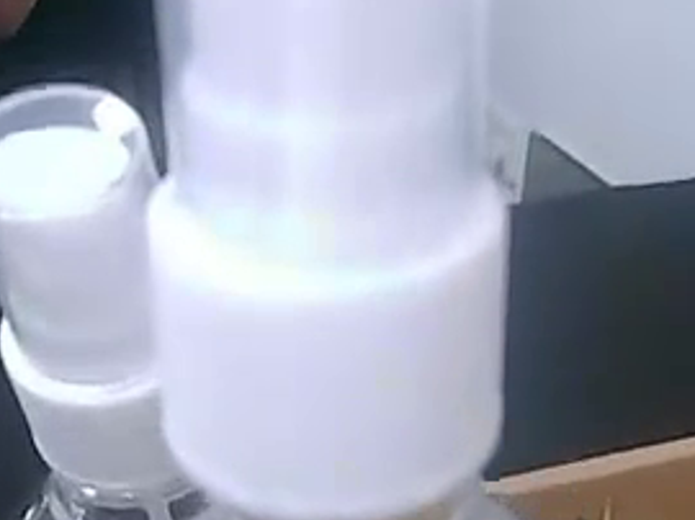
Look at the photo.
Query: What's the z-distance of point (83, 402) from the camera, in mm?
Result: I'd estimate 121 millimeters.
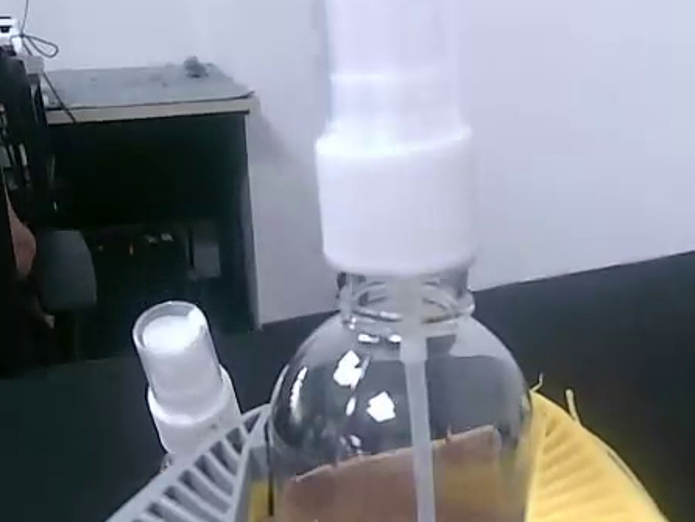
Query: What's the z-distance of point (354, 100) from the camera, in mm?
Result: I'd estimate 96 millimeters.
